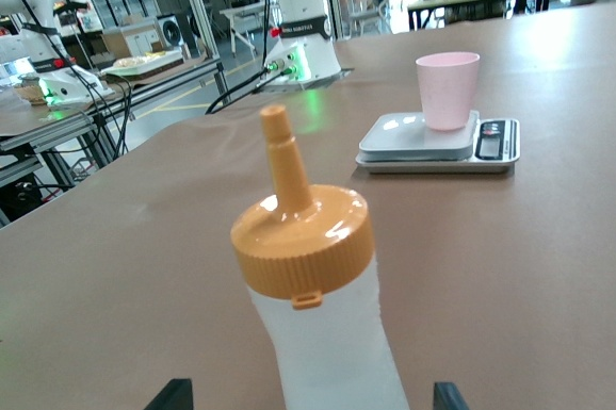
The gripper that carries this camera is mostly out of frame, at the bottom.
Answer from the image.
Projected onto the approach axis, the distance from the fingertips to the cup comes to 34 cm.
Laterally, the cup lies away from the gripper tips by 13 cm right.
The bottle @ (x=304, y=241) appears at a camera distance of 14 cm.
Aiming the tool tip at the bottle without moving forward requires 0 cm left and 6 cm up.
